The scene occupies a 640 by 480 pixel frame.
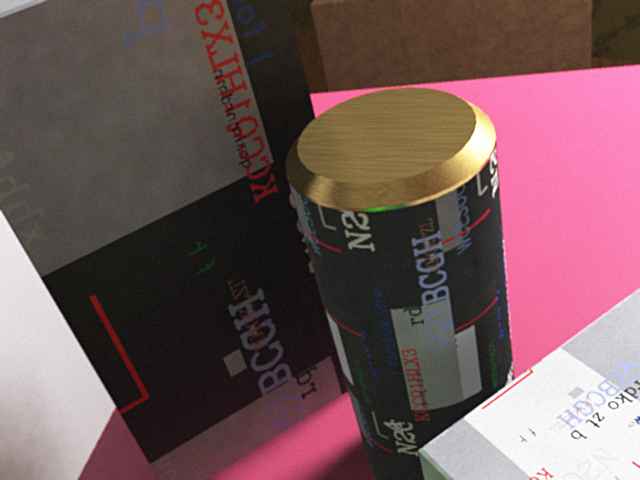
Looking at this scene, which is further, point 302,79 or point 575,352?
point 302,79

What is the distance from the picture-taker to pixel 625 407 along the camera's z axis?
6.75 inches

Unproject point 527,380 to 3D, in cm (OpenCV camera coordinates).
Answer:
(5.1, 3.5, 18.3)

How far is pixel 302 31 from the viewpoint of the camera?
10.190 feet

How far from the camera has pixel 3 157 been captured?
186mm

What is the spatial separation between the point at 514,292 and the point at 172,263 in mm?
161

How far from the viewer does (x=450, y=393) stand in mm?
205

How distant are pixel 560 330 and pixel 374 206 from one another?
6.38 inches

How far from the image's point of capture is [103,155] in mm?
199

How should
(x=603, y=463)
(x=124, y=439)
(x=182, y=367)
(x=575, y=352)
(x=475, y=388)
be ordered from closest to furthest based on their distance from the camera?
1. (x=603, y=463)
2. (x=575, y=352)
3. (x=475, y=388)
4. (x=182, y=367)
5. (x=124, y=439)

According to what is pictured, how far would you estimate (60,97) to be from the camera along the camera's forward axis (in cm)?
18.6

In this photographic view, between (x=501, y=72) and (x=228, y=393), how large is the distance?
925 millimetres

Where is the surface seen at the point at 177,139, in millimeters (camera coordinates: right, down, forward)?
(-40, -28, 208)

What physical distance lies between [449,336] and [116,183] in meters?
0.100

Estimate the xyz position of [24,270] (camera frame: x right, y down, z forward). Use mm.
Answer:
(-274, 28, 685)

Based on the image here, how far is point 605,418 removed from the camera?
0.559ft

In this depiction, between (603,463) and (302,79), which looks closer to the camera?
(603,463)

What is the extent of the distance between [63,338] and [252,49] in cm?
59.9

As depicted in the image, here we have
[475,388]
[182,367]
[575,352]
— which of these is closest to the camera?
[575,352]

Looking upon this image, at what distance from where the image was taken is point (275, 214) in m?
0.237

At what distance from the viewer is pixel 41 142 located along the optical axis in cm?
18.9

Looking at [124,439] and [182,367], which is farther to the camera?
[124,439]

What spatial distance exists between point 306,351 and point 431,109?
0.387ft
